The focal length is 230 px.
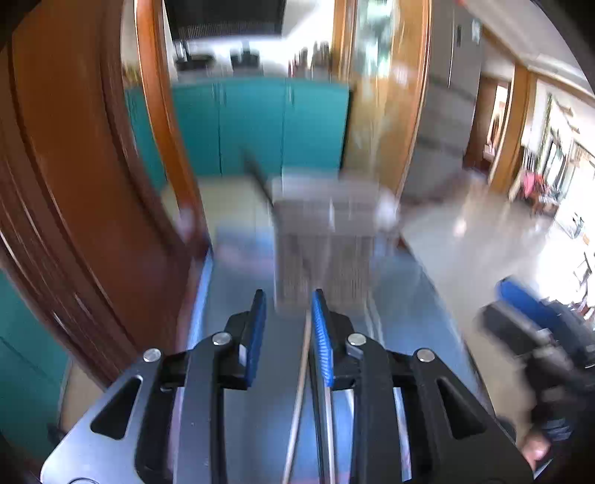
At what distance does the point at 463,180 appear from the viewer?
2.616 meters

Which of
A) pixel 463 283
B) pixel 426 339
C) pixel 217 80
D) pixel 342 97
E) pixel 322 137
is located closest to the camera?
pixel 426 339

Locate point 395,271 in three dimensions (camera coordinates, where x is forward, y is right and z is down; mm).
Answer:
(355, 183, 53)

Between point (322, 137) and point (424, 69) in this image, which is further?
point (322, 137)

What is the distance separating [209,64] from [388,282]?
174.3cm

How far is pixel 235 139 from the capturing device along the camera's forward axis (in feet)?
4.554

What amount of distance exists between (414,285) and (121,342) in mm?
400

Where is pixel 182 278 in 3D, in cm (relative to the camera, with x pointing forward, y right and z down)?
(24.7, -12.4, 4.5)

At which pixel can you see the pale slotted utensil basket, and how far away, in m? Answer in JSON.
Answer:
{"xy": [324, 238], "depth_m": 0.228}

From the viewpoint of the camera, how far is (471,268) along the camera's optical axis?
1.101 m

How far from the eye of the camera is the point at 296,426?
0.618 feet

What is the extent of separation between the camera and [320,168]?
1589 millimetres

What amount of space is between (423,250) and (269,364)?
49.27 inches

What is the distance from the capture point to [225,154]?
4.724 ft

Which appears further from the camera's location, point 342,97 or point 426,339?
point 342,97

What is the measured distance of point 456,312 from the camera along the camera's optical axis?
828 millimetres

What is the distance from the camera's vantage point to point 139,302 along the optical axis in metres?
0.161

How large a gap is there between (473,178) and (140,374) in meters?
4.393
